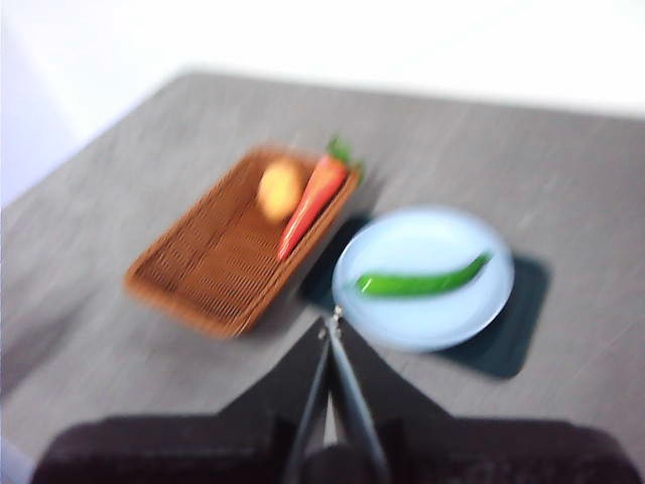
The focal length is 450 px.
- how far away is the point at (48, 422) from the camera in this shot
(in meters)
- 0.500m, roughly.
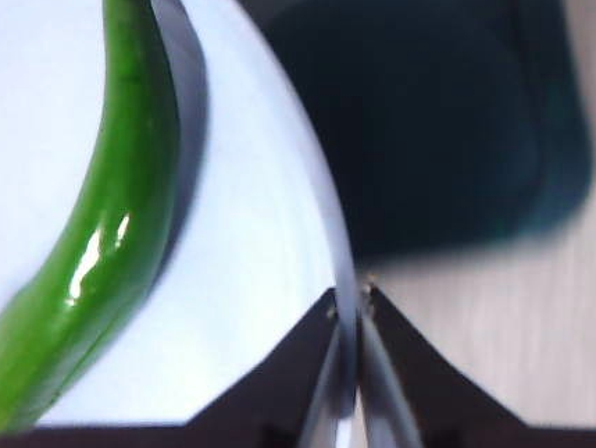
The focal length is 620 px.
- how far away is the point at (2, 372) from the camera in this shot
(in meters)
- 0.177m, roughly.
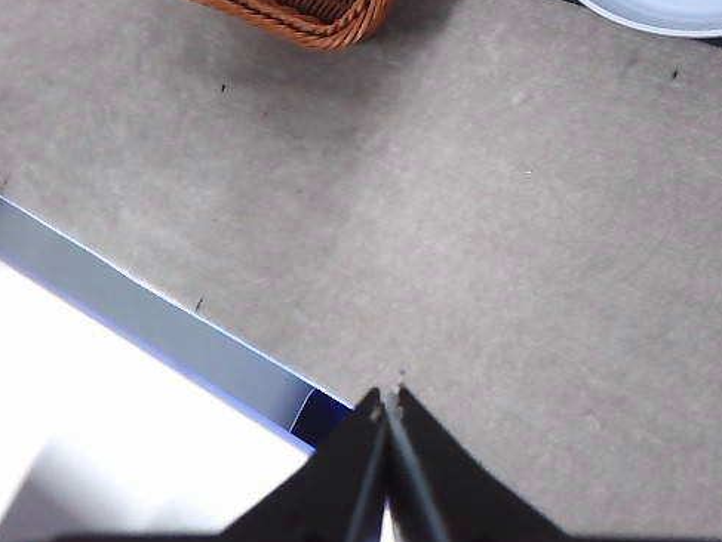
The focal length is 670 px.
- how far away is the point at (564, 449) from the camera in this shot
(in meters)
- 0.355m, roughly.
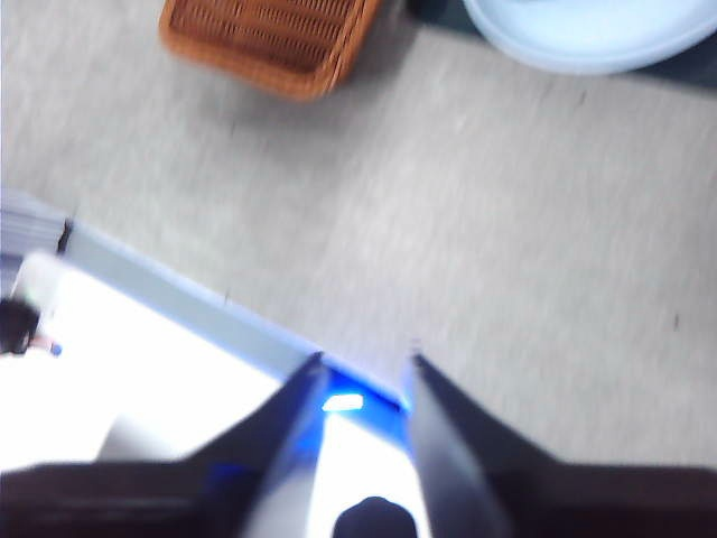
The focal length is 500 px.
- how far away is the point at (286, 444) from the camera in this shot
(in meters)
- 0.086m, roughly.
